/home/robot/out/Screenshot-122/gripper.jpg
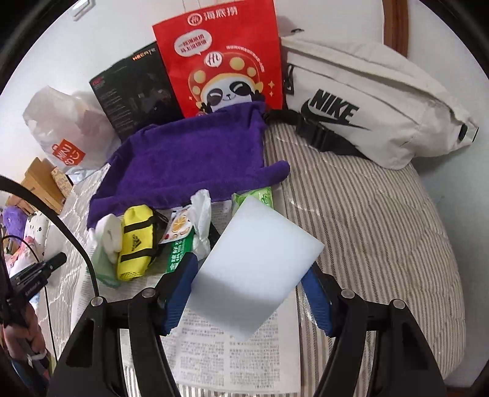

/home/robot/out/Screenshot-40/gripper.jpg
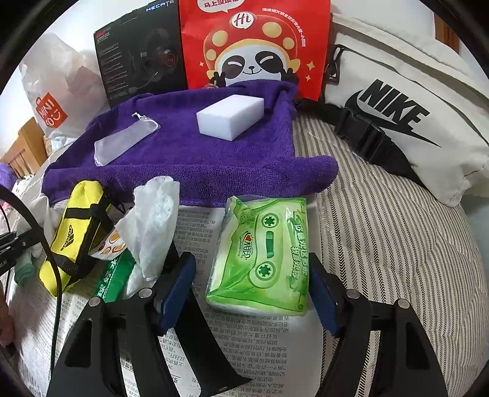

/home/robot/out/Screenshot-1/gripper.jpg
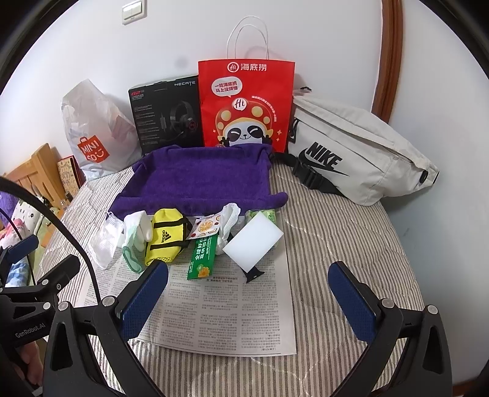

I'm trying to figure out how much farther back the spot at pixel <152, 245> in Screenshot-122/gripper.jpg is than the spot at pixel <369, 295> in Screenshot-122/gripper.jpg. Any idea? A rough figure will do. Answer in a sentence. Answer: Depth-wise, the spot at pixel <152, 245> in Screenshot-122/gripper.jpg exceeds the spot at pixel <369, 295> in Screenshot-122/gripper.jpg by 2 in.
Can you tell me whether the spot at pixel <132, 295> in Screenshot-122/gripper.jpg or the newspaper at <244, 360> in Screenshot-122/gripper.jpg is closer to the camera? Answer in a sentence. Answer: Comparing the spot at pixel <132, 295> in Screenshot-122/gripper.jpg with the newspaper at <244, 360> in Screenshot-122/gripper.jpg, the nearer to the camera is the newspaper at <244, 360> in Screenshot-122/gripper.jpg.
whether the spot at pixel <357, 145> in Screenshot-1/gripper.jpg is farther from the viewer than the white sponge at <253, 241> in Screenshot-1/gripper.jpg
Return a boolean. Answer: True
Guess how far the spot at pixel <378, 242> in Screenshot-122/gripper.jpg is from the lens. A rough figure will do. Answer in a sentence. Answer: The distance between the camera and the spot at pixel <378, 242> in Screenshot-122/gripper.jpg comes out to 8 in.
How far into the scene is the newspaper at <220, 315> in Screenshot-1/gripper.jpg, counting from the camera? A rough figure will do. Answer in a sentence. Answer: From the look of it, the newspaper at <220, 315> in Screenshot-1/gripper.jpg is 9 in from the camera.
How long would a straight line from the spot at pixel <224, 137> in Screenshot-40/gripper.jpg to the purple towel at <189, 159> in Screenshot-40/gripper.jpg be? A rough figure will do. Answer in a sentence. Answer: The 3D distance between the spot at pixel <224, 137> in Screenshot-40/gripper.jpg and the purple towel at <189, 159> in Screenshot-40/gripper.jpg comes to 2 in.
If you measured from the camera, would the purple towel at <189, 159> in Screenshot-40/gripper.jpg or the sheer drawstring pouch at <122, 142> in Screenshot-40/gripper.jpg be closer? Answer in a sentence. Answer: The purple towel at <189, 159> in Screenshot-40/gripper.jpg and the sheer drawstring pouch at <122, 142> in Screenshot-40/gripper.jpg differ in depth, and the closer of them is the purple towel.
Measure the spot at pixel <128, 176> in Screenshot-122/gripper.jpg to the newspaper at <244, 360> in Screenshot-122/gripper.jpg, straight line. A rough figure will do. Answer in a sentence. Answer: A string stretched from the spot at pixel <128, 176> in Screenshot-122/gripper.jpg to the newspaper at <244, 360> in Screenshot-122/gripper.jpg would measure 16 in.
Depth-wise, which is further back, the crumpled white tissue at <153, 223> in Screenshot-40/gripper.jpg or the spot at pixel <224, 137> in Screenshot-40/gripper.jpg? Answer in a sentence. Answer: Looking at the crumpled white tissue at <153, 223> in Screenshot-40/gripper.jpg and the spot at pixel <224, 137> in Screenshot-40/gripper.jpg, the one further back is the spot at pixel <224, 137> in Screenshot-40/gripper.jpg.
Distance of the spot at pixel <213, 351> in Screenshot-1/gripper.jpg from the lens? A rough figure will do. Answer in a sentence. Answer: The spot at pixel <213, 351> in Screenshot-1/gripper.jpg appears at a camera distance of 7 in.
